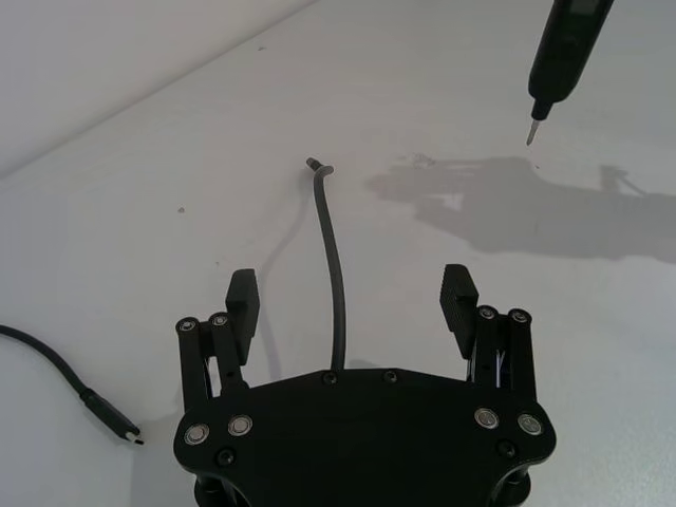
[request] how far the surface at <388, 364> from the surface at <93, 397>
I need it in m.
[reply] 0.141
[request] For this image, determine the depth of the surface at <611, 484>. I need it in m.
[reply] 0.172
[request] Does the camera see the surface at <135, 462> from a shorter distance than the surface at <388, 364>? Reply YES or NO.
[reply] YES
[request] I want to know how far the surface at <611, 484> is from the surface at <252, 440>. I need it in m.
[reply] 0.162
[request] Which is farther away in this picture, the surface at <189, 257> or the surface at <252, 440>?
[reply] surface at <189, 257>
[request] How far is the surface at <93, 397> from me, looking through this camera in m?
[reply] 0.190
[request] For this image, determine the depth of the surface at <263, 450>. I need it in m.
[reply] 0.094
